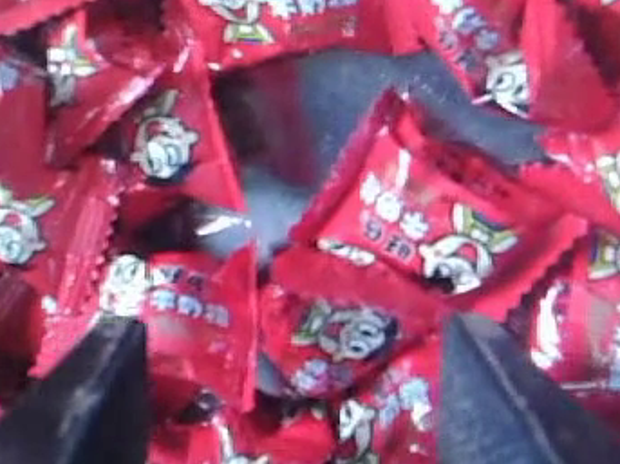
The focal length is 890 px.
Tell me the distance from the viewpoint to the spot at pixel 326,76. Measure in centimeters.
The estimated depth of the spot at pixel 326,76 from the camera is 15.5 centimeters.
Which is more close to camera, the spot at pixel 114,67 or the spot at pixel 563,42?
In the comparison between the spot at pixel 114,67 and the spot at pixel 563,42, the closer to the camera is the spot at pixel 563,42.
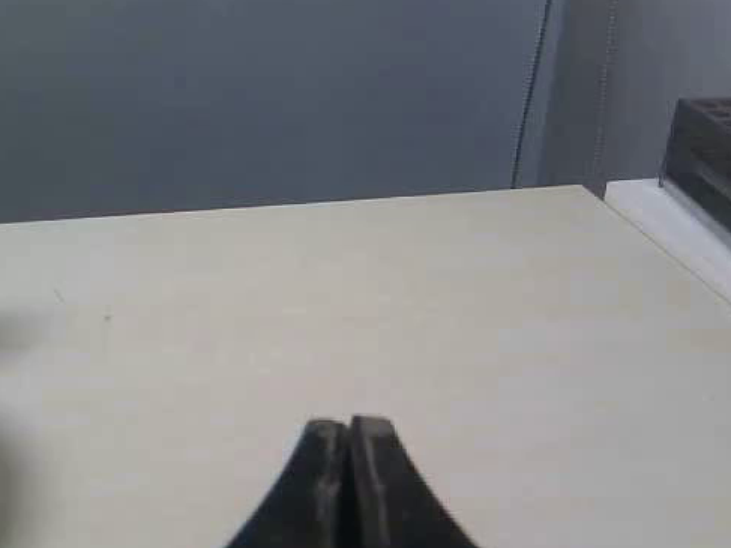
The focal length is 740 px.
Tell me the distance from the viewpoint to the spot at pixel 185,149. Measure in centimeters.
The estimated depth of the spot at pixel 185,149 from the camera is 93.3 centimeters.
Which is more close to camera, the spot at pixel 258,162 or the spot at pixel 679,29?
In the comparison between the spot at pixel 258,162 and the spot at pixel 679,29, the closer to the camera is the spot at pixel 679,29.
